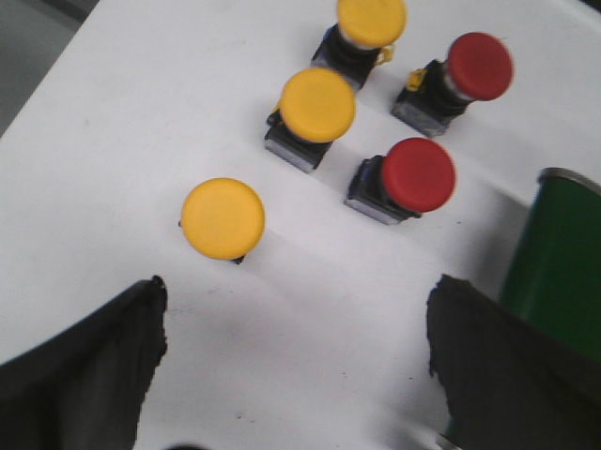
What's the z-distance of the spot at pixel [245, 279] from the camera? (in cm) Roughly is fine.
=> 28 cm
From the spot at pixel [459, 275], how far is the spot at pixel [523, 236]? (in cm) Roughly is fine.
=> 6 cm
Which is further off, the spot at pixel [29, 266] or the spot at pixel [466, 419]?
=> the spot at pixel [29, 266]
Which is farther out, the spot at pixel [459, 275] or the spot at pixel [484, 309]?
=> the spot at pixel [459, 275]
Find the depth of the spot at pixel [523, 236]. (in cm) Roughly is fine.
=> 25 cm
Quick one: depth of the spot at pixel [107, 375]? (in cm) Roughly is fine.
=> 8 cm
